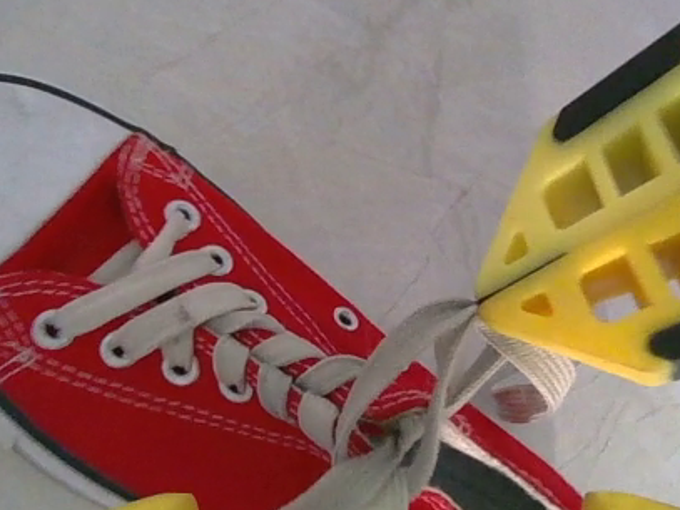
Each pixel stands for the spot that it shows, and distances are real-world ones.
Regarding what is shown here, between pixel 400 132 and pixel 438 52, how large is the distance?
5.0cm

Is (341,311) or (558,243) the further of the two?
(341,311)

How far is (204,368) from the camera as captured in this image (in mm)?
172

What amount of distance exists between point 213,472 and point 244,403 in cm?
1.9

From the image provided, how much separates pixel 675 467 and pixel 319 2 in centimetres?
24.3

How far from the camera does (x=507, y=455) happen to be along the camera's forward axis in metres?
0.172

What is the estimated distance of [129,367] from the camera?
173 mm

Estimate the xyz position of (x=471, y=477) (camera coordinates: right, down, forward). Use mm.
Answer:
(35, 59, 169)

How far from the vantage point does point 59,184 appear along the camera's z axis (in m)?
0.175

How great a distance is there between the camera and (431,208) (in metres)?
0.263

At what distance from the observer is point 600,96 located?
0.115 m

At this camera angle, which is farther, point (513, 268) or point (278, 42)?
point (278, 42)

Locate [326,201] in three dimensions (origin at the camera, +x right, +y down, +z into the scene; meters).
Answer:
(-0.005, -0.020, 0.248)

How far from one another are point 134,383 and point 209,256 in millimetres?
39

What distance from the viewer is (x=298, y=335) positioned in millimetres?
179

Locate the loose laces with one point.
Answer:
[395,432]

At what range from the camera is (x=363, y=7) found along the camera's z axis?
29.0 centimetres

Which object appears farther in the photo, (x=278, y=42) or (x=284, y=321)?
(x=278, y=42)
